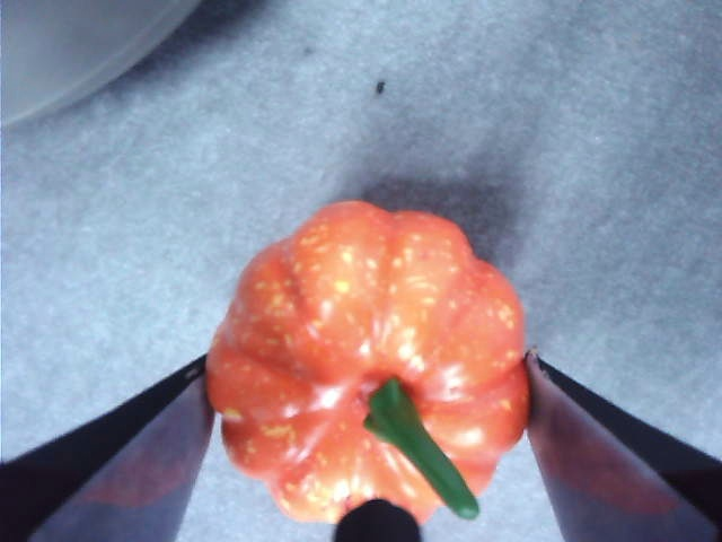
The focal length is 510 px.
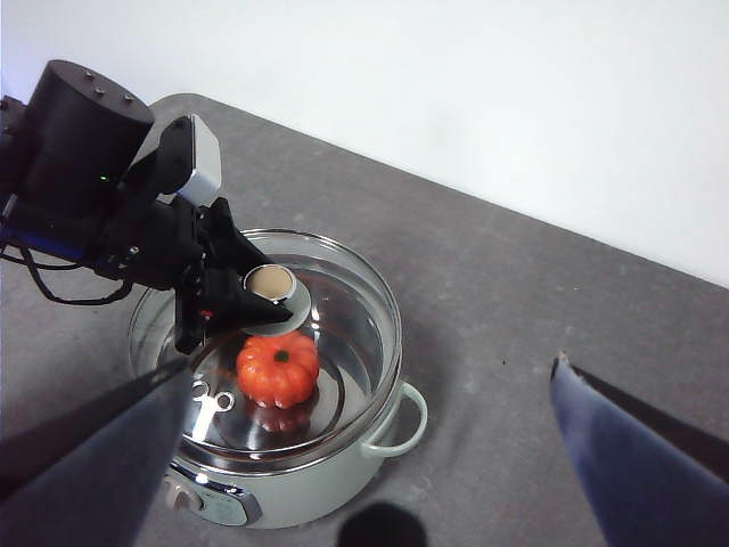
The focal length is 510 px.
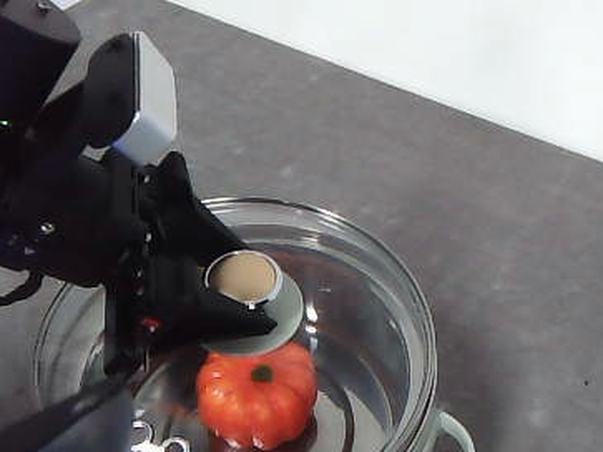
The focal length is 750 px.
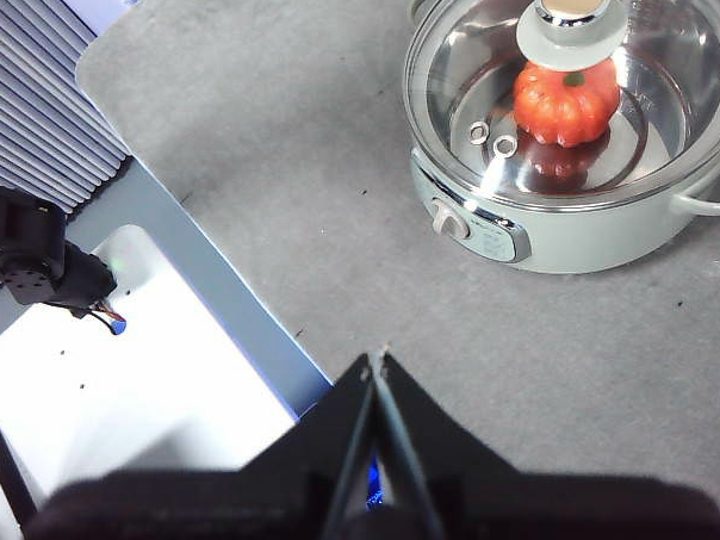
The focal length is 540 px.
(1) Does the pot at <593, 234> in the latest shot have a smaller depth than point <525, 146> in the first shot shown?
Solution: no
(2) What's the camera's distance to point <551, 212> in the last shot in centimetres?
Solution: 34.5
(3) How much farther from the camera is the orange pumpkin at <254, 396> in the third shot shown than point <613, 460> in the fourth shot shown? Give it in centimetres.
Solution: 8.5
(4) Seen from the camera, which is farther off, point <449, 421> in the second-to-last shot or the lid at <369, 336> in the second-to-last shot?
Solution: lid at <369, 336> in the second-to-last shot
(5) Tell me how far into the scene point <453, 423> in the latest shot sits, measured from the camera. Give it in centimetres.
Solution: 9.5
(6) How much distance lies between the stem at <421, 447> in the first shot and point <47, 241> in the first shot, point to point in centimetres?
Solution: 14.3
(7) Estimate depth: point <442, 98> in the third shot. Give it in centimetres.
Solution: 88.7
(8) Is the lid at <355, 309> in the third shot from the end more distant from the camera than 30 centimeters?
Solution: yes
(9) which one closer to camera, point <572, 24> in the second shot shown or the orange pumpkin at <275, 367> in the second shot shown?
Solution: orange pumpkin at <275, 367> in the second shot shown
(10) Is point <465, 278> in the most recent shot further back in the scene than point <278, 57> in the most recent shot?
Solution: no
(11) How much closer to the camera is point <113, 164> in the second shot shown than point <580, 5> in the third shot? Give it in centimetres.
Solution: 41.9
